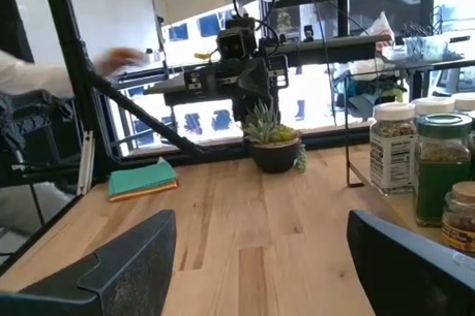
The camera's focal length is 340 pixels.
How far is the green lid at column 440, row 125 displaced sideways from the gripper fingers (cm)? Right 17.8 cm
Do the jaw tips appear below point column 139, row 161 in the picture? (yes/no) Yes
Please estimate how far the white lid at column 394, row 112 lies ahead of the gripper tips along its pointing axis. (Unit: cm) 28.0 cm
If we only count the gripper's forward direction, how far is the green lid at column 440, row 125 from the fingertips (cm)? 19.9 cm
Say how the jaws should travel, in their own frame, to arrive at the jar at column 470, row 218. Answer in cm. Right 18.5 cm, then down 8.1 cm, then forward 14.5 cm
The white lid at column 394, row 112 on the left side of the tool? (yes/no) No
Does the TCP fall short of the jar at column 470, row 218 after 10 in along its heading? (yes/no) No
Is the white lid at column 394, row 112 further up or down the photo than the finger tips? Up
